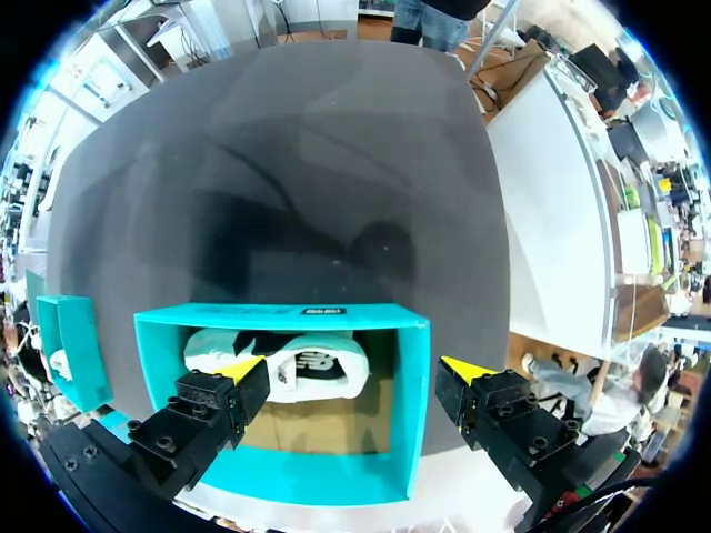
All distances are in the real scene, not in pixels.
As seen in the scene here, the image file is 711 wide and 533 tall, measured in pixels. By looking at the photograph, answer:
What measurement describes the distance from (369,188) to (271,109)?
263mm

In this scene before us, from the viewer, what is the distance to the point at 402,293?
36.7 centimetres

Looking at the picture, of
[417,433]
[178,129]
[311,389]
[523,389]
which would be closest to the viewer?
[523,389]

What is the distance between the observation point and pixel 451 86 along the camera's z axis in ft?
1.264

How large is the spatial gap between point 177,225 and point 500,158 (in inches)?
52.37

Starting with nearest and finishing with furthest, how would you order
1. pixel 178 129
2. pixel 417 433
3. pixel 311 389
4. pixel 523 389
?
pixel 523 389 < pixel 417 433 < pixel 311 389 < pixel 178 129

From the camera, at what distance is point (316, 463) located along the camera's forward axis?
12.51 inches

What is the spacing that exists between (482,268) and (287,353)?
0.347 m

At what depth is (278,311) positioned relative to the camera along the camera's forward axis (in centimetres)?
29.0

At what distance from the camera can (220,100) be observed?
0.356 meters

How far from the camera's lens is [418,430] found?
223 mm

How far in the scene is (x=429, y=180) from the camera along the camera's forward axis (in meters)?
0.374

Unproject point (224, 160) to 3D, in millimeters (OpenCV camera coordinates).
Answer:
(-241, -208, 355)

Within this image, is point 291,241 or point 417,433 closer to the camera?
point 417,433

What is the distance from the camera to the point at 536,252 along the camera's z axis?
0.772 metres

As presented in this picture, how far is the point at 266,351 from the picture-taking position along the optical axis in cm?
26.0

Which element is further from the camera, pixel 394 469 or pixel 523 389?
pixel 394 469

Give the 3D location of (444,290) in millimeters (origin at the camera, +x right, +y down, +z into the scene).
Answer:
(152, 31, 371)

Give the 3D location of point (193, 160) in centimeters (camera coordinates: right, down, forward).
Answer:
(-32.1, -22.4, 35.2)

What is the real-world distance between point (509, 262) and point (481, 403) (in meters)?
0.409

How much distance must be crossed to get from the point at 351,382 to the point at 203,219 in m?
0.361

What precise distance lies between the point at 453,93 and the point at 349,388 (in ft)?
1.991

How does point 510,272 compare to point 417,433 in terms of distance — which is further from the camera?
point 510,272
